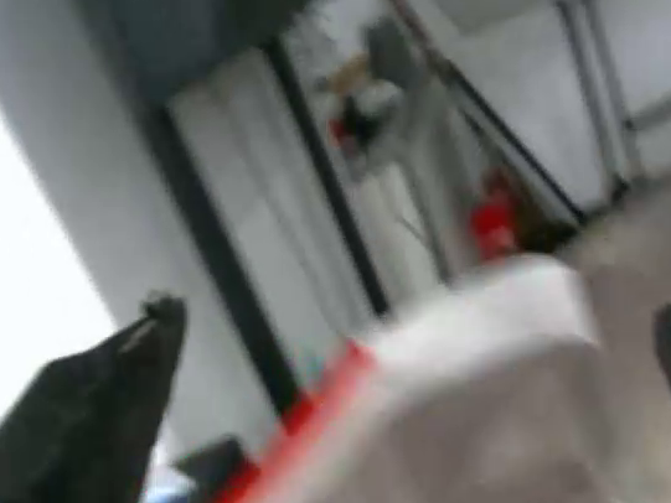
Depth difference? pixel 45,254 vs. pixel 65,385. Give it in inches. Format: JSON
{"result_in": 26.3}
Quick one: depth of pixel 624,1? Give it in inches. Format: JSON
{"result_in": 103.7}
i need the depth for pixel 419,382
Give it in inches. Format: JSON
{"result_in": 10.0}
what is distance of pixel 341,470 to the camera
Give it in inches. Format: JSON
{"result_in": 9.5}
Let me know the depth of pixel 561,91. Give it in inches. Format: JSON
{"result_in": 109.3}
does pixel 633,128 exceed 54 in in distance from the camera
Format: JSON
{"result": true}
